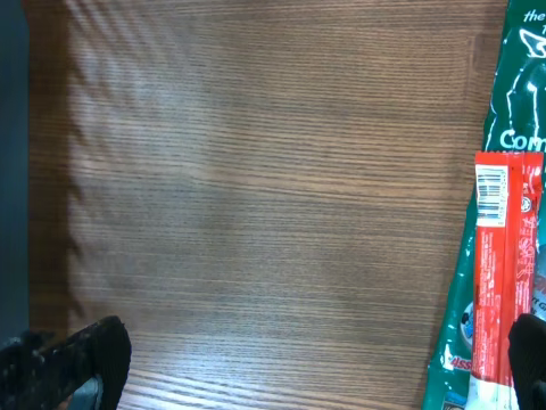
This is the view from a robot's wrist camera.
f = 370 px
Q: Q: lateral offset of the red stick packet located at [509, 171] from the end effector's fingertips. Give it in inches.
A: Around 3.8 inches right.
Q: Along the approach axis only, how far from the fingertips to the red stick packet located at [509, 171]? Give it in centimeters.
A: The red stick packet located at [509, 171]: 10.8 centimeters.
